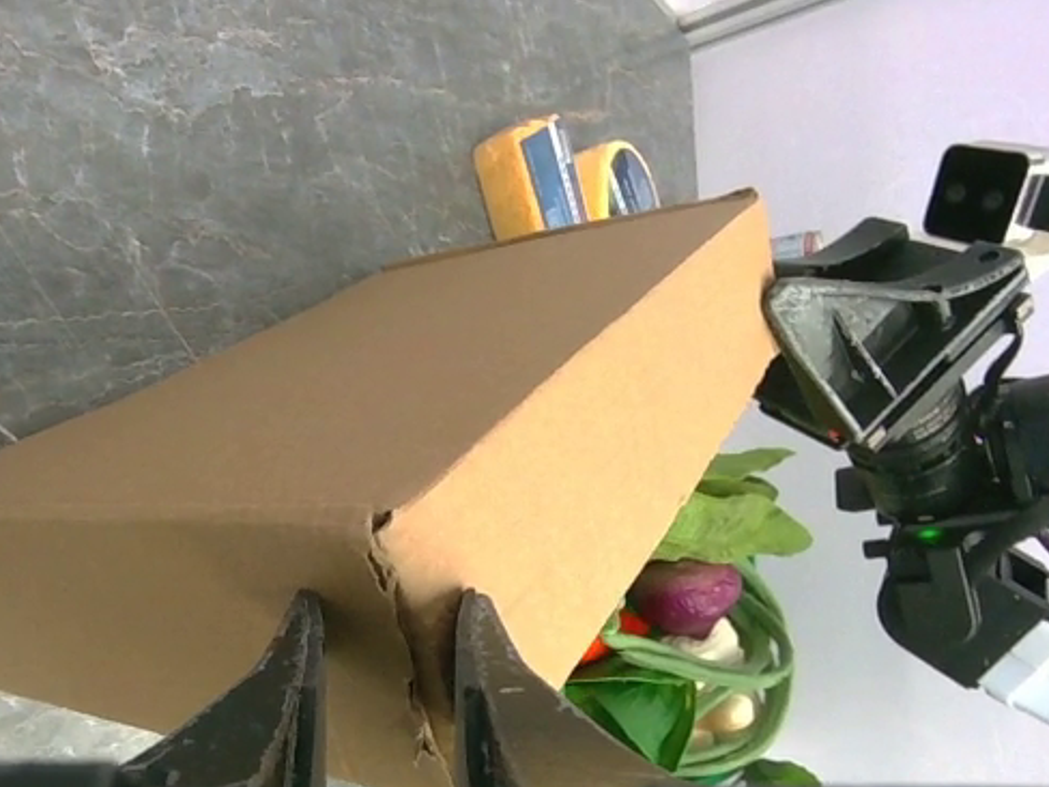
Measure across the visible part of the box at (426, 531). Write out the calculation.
Real size: about 25.4 cm
Edge pixels: (56, 702), (757, 380)
Apparent size = sqrt((757 - 56)^2 + (702 - 380)^2) = 771 px
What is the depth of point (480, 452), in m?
0.15
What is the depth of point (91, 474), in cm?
20.4
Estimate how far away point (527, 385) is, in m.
0.17
